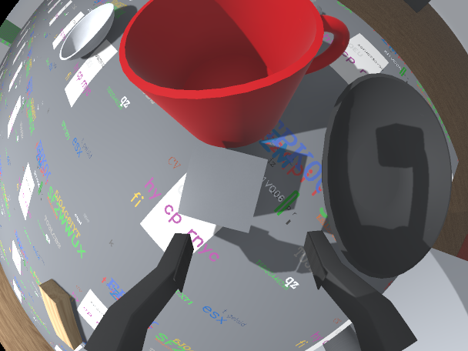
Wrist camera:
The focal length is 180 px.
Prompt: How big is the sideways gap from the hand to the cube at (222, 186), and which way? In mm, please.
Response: That's 14 millimetres left.

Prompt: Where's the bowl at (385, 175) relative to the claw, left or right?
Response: Right.

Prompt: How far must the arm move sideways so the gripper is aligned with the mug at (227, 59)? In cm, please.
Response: Probably 1.6 centimetres left.

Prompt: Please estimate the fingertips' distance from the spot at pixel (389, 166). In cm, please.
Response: It's 13.8 centimetres.

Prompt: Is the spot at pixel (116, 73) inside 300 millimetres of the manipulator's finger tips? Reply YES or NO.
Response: YES

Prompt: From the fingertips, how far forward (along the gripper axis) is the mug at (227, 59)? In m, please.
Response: I'd say 0.077 metres.

